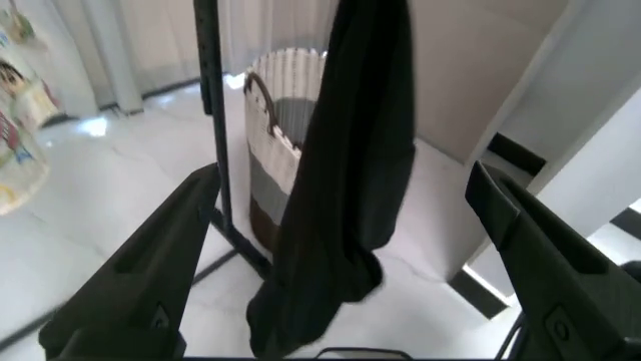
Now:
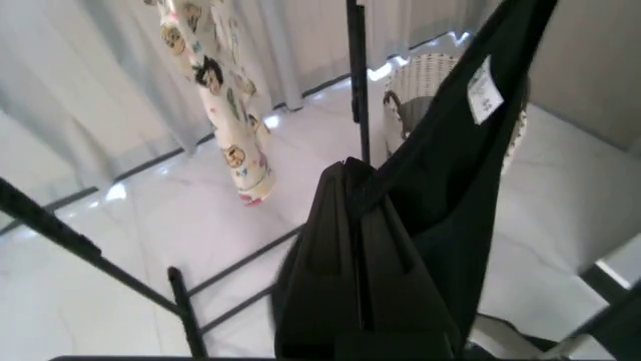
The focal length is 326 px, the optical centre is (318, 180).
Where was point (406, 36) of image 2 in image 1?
[267, 44]
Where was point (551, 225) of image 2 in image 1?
[418, 234]
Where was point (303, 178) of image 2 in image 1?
[141, 198]
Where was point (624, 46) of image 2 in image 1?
[457, 70]
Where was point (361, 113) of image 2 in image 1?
[213, 101]
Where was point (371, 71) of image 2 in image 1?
[229, 77]
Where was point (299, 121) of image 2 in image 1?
[138, 128]
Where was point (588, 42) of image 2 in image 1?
[431, 65]
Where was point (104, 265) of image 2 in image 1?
out of view
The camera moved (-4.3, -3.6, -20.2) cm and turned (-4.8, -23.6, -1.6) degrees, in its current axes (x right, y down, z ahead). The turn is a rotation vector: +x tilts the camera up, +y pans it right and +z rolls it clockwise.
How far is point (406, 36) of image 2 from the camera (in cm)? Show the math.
Same point in image 1: (267, 44)
Lens distortion: small
Corrected for the turn = (267, 44) rotated by (4.8, 23.6, 1.6) degrees = (409, 7)
Disparity in y = 7 - 36 = -29 px
Pixels from centre = 7 - 180 = -173 px
Depth = (focal length · move down - pixels from centre · move ahead) / disparity = (326 · (-3.6) - (-173) · (-20.2)) / (-29) = (-1173.6 - 3494.6) / (-29) = -4668.2 / (-29) = 161.0 cm
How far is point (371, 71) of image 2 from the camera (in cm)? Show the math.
Same point in image 1: (229, 77)
Lens distortion: small
Corrected for the turn = (229, 77) rotated by (4.8, 23.6, 1.6) degrees = (369, 48)
Disparity in y = 48 - 71 = -23 px
Pixels from centre = 48 - 180 = -132 px
Depth = (focal length · move down - pixels from centre · move ahead) / disparity = (326 · (-3.6) - (-132) · (-20.2)) / (-23) = (-1173.6 - 2666.4) / (-23) = -3840 / (-23) = 167.0 cm
